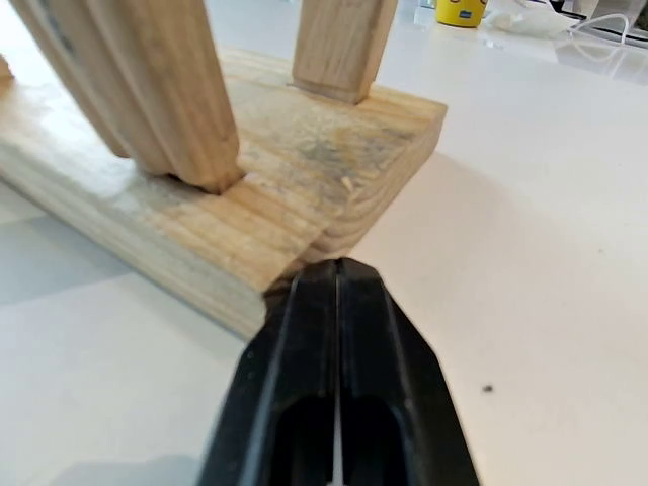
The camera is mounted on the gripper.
Question: need distance the surface at x=264, y=177 to the surface at x=154, y=199
Report lengths in cm.
Answer: 3.5 cm

Question: Tell me how far into the scene the surface at x=304, y=51 sits, measured from the camera. Report lengths in cm.
Answer: 15.9 cm

Question: Estimate the distance that separates the surface at x=297, y=158 and the surface at x=304, y=51. Report lengths in cm.
Answer: 7.9 cm

Question: Looking at this photo, what's the depth of the surface at x=297, y=158? Report lengths in cm.
Answer: 11.8 cm

Question: How far back from the lens is the surface at x=315, y=35? Report lengths in cm.
Answer: 15.1 cm

Question: What's the distance between the surface at x=315, y=35 and the surface at x=114, y=160? Report lengths in cm.
Answer: 11.0 cm

Question: What's the camera depth reading for the surface at x=297, y=199? Report lengths in cm.
Answer: 9.9 cm

Question: Depth to the surface at x=114, y=160, please. Report lengths in cm.
Answer: 11.0 cm

